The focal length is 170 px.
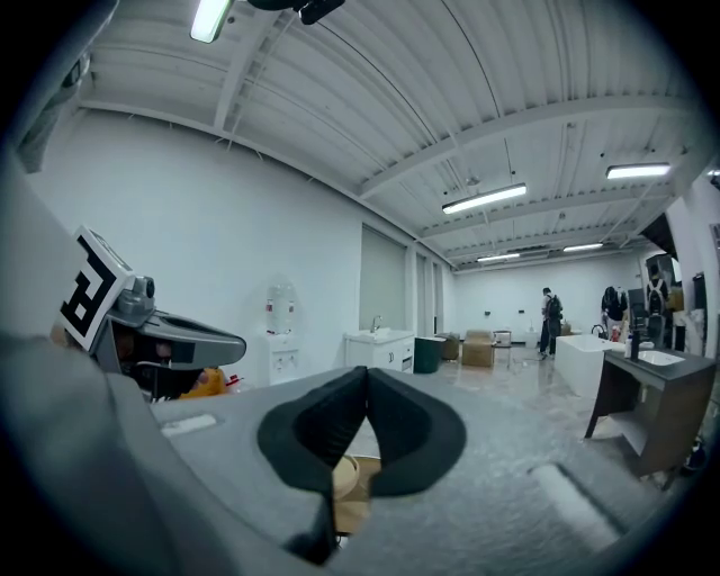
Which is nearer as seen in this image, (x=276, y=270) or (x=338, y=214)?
(x=276, y=270)

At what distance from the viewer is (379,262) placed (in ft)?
10.092

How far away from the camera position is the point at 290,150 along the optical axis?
1.577m

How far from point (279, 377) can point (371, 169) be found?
8.521 feet

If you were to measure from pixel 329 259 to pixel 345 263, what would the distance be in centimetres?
27.9

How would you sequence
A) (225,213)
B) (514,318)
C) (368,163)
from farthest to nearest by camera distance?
(514,318)
(368,163)
(225,213)

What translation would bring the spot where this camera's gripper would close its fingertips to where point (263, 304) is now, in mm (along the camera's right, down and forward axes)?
(-979, 161, 1408)

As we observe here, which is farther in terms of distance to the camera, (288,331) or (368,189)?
(368,189)

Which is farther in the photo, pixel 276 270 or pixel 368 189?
pixel 368 189

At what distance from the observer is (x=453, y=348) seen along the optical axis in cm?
349.2

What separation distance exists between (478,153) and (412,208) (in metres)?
1.471

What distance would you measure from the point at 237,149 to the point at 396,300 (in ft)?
11.274

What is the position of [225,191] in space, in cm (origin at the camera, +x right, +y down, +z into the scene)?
(-136.6, -89.0, 127.8)

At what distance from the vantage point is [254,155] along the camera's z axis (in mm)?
1475

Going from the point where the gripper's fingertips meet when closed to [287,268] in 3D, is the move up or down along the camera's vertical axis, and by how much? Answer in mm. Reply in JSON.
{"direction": "up", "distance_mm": 204}

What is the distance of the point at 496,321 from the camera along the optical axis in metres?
4.369

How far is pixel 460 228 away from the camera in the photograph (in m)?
3.102

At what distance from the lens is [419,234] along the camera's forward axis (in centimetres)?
364.4

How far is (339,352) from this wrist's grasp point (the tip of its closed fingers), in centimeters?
218.1

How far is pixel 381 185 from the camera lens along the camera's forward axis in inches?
81.28

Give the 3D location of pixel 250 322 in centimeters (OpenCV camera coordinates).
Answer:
(-107.5, 37.5, 140.4)

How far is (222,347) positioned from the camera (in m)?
0.130

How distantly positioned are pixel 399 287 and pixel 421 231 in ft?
4.573

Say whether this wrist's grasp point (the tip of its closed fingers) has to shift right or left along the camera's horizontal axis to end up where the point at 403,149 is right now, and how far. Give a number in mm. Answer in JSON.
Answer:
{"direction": "right", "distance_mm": 458}

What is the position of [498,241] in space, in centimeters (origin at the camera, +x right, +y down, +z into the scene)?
(358.1, -109.9, 380.2)

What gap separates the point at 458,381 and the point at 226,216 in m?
3.736

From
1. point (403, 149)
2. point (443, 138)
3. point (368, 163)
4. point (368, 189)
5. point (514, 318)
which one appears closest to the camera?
point (443, 138)
